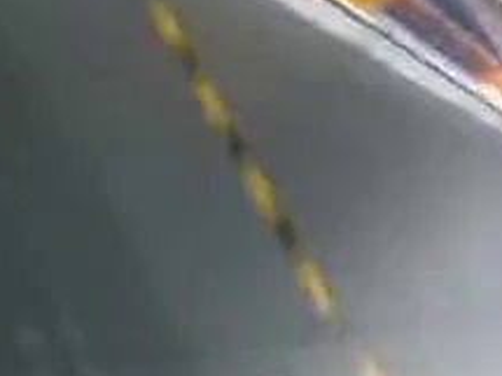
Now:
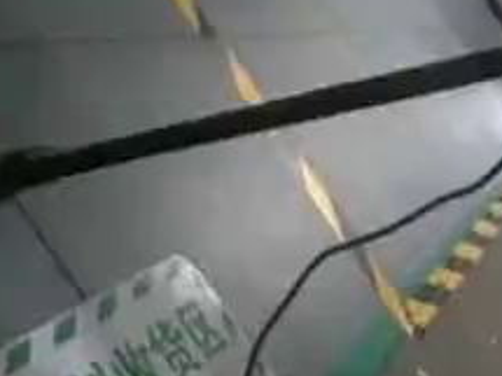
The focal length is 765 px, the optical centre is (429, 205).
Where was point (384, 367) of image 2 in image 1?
out of view
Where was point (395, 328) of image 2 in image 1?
out of view
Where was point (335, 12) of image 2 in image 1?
[463, 300]
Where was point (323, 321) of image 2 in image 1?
out of view
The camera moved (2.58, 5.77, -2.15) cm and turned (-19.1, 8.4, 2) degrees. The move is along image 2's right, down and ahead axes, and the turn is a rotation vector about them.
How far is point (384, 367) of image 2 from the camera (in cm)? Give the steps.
Same point in image 1: out of view, so can't triangulate
Depth ≈ 89.5 cm
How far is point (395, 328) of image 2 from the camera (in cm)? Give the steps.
Same point in image 1: out of view, so can't triangulate
Depth ≈ 96.6 cm
